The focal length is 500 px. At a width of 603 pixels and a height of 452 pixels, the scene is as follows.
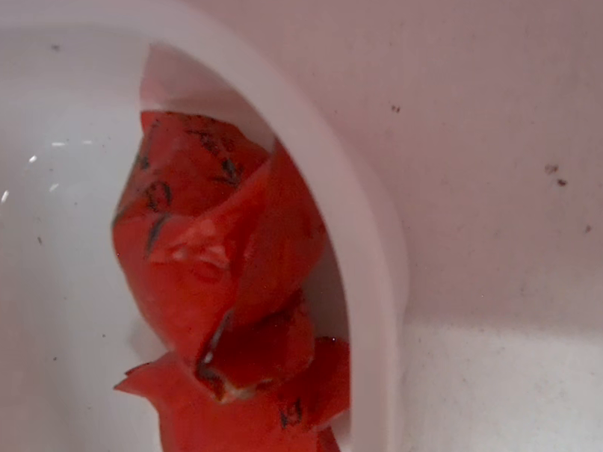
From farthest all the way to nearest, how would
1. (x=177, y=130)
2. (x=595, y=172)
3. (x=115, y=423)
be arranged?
(x=115, y=423)
(x=177, y=130)
(x=595, y=172)

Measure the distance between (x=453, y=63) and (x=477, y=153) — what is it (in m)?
0.021

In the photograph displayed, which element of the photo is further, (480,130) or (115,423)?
(115,423)

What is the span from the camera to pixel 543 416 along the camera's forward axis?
0.383 feet

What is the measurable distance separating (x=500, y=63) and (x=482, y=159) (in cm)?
2.1

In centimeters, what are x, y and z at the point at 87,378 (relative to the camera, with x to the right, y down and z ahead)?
(-7.4, 5.2, 18.8)

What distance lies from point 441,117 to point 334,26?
3.6cm

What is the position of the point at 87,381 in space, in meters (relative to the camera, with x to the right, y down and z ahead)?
(-0.074, 0.053, 0.188)

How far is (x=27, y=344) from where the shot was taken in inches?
7.81

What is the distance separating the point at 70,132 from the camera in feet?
0.580

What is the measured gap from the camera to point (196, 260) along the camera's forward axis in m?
0.113

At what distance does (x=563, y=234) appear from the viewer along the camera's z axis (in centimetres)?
11.3

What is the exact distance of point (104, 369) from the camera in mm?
183

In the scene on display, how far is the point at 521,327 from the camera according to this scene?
0.388ft

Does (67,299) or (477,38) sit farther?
(67,299)

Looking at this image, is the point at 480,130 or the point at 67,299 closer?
the point at 480,130

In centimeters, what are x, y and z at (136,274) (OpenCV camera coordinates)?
(-3.6, 1.1, 12.2)

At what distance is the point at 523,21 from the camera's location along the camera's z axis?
11.5 cm

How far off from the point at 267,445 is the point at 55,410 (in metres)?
0.114

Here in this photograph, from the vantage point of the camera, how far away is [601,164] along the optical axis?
10.8 centimetres

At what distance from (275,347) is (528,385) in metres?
0.065

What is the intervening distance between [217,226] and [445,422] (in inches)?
3.06

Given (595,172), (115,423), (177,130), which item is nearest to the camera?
(595,172)
